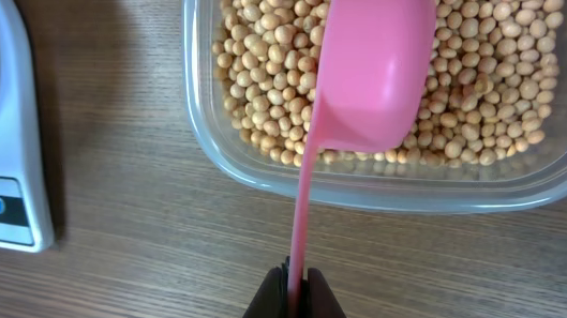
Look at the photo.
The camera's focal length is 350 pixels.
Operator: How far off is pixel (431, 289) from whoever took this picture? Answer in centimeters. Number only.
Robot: 20.1
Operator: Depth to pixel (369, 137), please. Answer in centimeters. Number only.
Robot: 11.1
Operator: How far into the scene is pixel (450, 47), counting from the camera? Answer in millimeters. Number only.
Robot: 145
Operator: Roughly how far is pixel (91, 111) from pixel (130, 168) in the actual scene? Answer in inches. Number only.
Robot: 2.0
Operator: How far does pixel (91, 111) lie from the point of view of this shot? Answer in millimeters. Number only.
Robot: 251
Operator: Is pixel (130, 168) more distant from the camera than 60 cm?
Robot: no
